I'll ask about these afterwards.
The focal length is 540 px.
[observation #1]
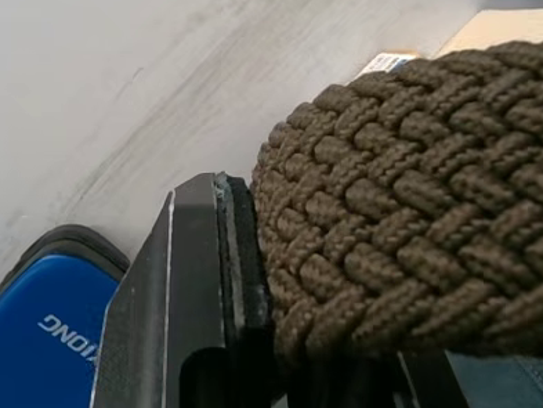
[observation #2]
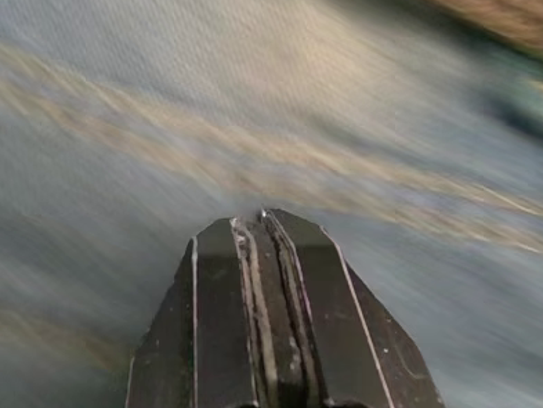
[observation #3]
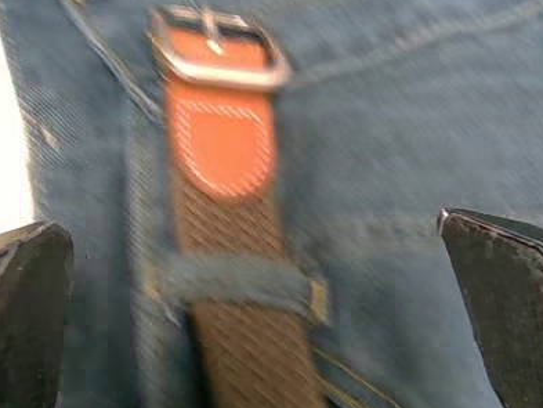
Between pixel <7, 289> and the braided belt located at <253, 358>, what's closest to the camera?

pixel <7, 289>

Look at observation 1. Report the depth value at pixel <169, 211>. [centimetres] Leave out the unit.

7.1

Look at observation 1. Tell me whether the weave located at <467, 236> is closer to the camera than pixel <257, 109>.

yes

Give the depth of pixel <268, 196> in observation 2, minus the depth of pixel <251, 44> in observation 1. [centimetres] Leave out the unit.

-55.6

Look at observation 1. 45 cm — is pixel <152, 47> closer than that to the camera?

no

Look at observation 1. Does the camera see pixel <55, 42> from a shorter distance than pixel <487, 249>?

no

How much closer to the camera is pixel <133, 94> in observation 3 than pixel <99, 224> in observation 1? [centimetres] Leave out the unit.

55.2

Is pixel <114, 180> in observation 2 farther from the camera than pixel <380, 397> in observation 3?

no

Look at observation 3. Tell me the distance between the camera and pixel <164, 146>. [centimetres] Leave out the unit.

13.1

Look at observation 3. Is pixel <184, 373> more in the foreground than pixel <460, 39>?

yes

